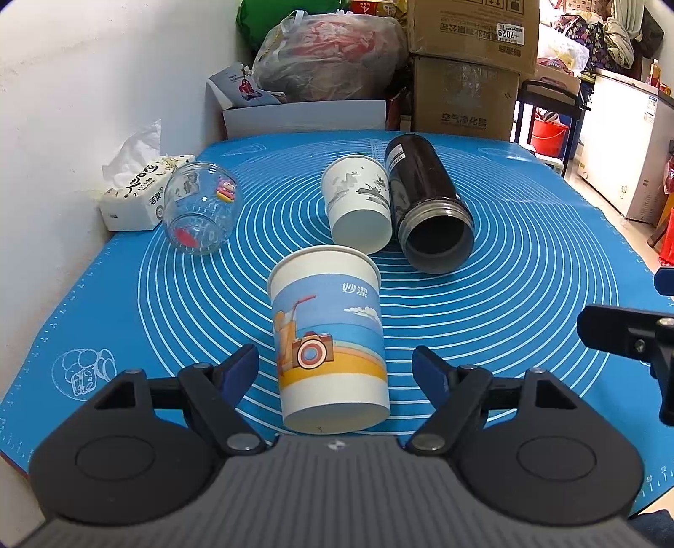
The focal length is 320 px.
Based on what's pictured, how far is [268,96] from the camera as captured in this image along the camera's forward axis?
55.4 centimetres

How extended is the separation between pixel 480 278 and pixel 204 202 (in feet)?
0.789

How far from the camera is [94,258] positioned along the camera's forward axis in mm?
310

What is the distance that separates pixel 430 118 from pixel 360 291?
2.056 feet

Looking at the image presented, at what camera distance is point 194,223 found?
248 millimetres

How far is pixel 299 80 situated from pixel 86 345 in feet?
2.049

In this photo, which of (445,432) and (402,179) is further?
(402,179)

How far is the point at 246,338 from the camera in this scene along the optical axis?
20.7 centimetres

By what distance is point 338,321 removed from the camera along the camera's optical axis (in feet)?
0.437

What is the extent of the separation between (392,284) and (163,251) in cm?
23.1

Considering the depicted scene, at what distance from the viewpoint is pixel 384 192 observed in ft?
0.872

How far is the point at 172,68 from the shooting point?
0.412m

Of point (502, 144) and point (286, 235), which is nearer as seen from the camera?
point (286, 235)

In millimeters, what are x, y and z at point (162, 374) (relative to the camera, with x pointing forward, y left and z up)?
(181, 118, -68)

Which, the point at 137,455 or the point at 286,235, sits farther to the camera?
the point at 286,235

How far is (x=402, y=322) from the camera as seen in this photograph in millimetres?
213

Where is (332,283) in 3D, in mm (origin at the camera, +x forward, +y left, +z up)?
(143, 3, -4)

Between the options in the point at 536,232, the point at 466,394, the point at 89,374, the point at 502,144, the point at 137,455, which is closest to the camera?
the point at 137,455

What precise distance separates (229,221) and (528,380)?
0.845 feet

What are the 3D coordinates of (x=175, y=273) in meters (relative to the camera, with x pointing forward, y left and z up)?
(0.263, 0.149, 0.000)

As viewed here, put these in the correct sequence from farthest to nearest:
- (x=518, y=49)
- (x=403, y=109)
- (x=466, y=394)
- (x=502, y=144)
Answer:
(x=403, y=109) > (x=502, y=144) > (x=518, y=49) > (x=466, y=394)

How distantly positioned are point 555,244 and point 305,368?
11.81 inches

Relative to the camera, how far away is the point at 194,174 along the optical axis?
252 millimetres
